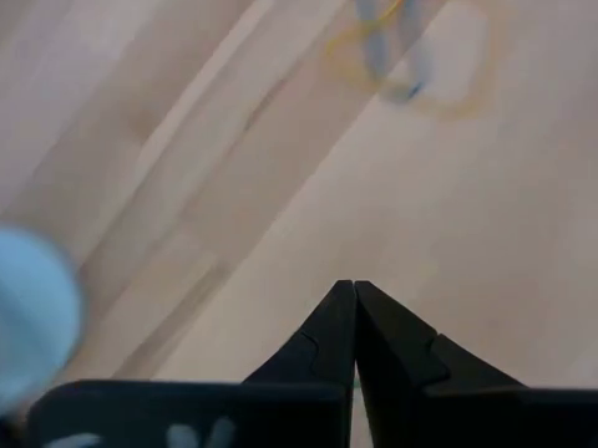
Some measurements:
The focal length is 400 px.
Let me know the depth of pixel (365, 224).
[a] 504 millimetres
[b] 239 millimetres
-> b
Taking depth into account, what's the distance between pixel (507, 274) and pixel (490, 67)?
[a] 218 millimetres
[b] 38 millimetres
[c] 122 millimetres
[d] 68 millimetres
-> c
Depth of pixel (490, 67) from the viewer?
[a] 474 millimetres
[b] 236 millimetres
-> b
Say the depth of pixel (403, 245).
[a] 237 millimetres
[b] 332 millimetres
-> a
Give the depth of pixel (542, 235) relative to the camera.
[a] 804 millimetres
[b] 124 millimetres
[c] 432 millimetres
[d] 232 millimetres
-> d
